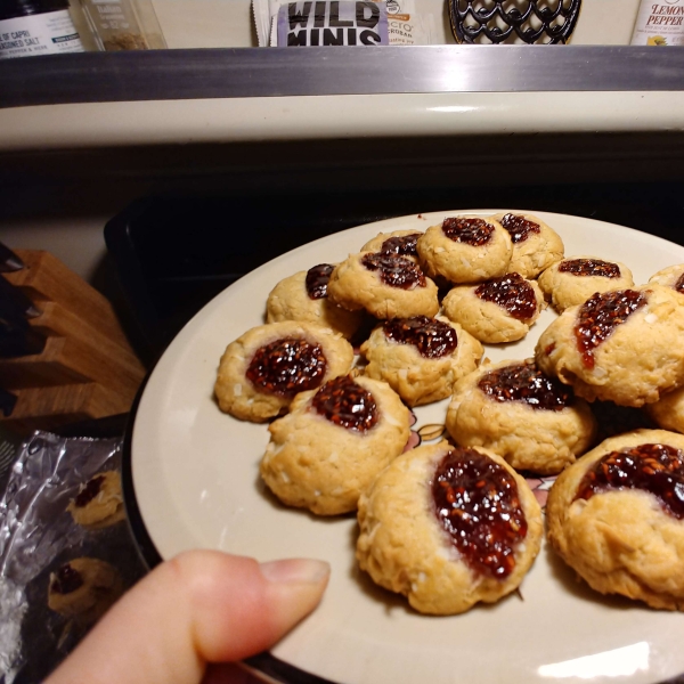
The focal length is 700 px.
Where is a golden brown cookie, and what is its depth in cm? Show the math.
Pixel: (448, 528)
Edge pixels: (361, 530), (539, 523)
Size in pixels = √((539 - 361)² + (530 - 523)²) = 178 px
Physical size ≈ 4.8 cm
Distance from the camera = focal length · physical size / size in pixels = 700 · 4.8 / 178 = 18.9 cm
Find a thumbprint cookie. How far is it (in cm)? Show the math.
Pixel: (521, 416)
Edge pixels: (454, 395), (592, 440)
Size in pixels = √((592 - 454)² + (440 - 395)²) = 145 px
Physical size ≈ 4.5 cm
Distance from the camera = focal length · physical size / size in pixels = 700 · 4.5 / 145 = 21.7 cm
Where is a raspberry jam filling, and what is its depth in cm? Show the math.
Pixel: (479, 511)
Edge pixels: (455, 448), (505, 577)
Size in pixels = √((505 - 455)² + (577 - 448)²) = 138 px
Physical size ≈ 3.8 cm
Distance from the camera = focal length · physical size / size in pixels = 700 · 3.8 / 138 = 19.3 cm
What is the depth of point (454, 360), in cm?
24.4
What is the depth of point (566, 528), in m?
0.191
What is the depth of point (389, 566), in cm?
18.4
